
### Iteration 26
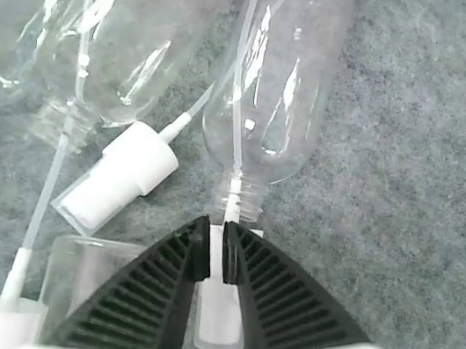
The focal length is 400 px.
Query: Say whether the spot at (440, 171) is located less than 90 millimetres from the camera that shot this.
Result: nope

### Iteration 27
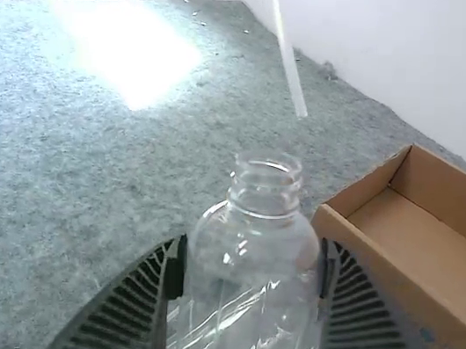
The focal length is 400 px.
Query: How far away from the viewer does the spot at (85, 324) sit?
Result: 88 millimetres
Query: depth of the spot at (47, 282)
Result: 231 millimetres
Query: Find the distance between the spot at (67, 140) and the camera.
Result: 336 millimetres
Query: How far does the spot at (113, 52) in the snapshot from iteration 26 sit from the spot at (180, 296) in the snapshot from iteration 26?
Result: 112 millimetres

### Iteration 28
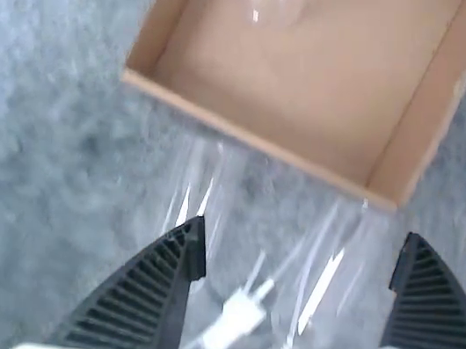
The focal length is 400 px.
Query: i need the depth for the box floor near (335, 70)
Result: 250 millimetres

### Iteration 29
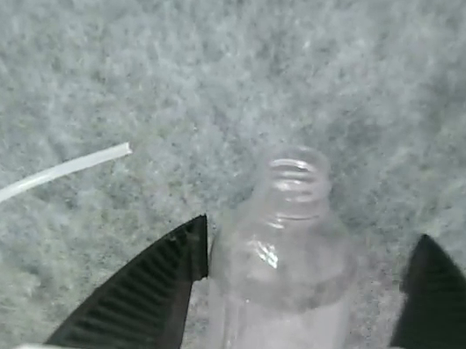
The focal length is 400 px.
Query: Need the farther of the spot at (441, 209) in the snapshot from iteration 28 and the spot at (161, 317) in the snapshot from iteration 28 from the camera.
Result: the spot at (441, 209) in the snapshot from iteration 28
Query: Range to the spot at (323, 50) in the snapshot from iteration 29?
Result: 116 millimetres
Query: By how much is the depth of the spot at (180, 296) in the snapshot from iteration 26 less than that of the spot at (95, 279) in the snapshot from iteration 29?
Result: 41 millimetres
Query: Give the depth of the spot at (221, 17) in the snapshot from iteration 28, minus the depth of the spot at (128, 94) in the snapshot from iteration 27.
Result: -158 millimetres
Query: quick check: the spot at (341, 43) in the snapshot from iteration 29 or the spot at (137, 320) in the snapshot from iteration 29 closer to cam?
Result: the spot at (137, 320) in the snapshot from iteration 29
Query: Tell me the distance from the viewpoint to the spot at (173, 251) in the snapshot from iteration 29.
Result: 114 millimetres
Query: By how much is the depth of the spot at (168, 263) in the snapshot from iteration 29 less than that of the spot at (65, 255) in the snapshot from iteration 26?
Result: 36 millimetres
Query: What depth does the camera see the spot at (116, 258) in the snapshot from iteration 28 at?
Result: 252 millimetres
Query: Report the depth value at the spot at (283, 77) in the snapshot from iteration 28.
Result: 251 millimetres
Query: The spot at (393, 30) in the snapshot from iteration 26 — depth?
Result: 187 millimetres
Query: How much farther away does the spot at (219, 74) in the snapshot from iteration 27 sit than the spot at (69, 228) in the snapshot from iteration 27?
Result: 229 millimetres
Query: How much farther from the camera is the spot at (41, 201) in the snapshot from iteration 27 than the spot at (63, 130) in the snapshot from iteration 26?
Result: 117 millimetres
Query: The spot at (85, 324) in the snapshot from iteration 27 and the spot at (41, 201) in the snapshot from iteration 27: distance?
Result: 213 millimetres
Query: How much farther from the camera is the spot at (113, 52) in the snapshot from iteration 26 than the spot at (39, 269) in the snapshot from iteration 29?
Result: 26 millimetres
